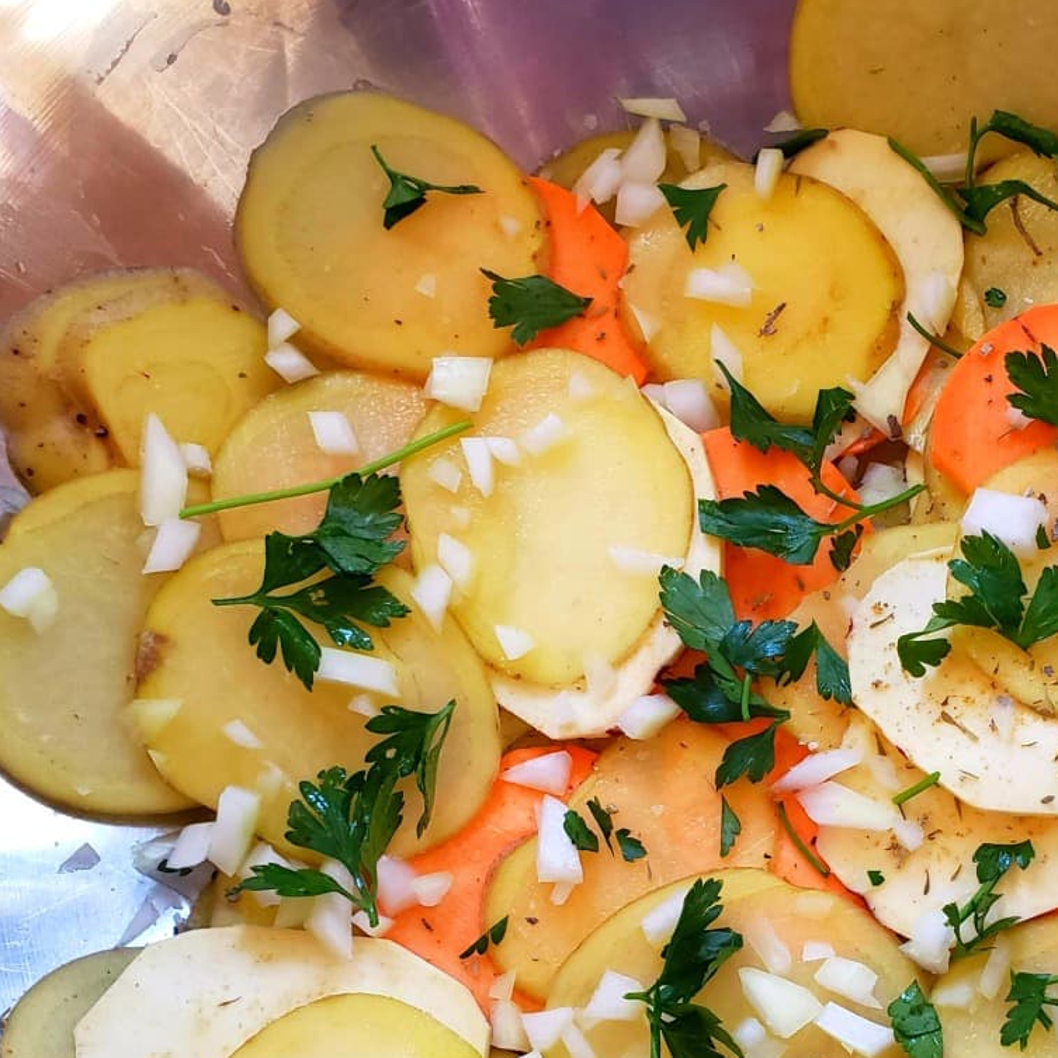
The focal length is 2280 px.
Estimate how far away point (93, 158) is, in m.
0.37
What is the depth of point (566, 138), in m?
0.39
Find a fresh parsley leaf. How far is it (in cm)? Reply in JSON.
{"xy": [409, 191], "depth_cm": 35.2}
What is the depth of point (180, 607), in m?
0.34
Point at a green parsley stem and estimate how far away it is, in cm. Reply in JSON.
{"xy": [335, 478], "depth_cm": 35.2}
